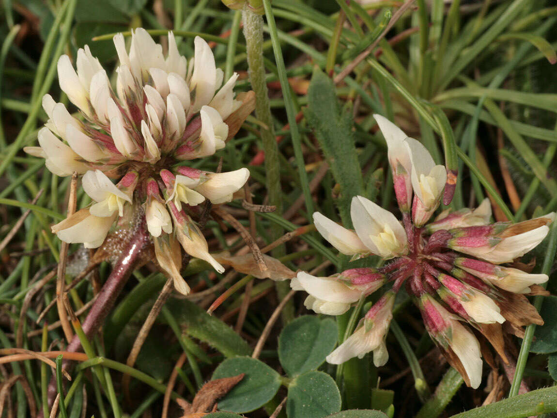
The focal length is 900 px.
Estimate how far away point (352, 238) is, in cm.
7.7
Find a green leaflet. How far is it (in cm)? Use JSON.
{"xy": [335, 140], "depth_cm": 8.9}
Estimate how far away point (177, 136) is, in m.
0.08
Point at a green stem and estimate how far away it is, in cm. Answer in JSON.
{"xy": [266, 132], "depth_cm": 8.6}
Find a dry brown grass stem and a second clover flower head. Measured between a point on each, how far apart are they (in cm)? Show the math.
Dry brown grass stem: at (64, 265), depth ≈ 8.8 cm
Second clover flower head: at (429, 265), depth ≈ 7.7 cm
Offset in the image plane ≈ 3.5 cm
Depth offset = 8.8 - 7.7 = 1.1 cm
Total distance = √(offset in the image plane² + depth offset²) = √(3.5² + 1.1²) = 3.7 cm
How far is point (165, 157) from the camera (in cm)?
7.8
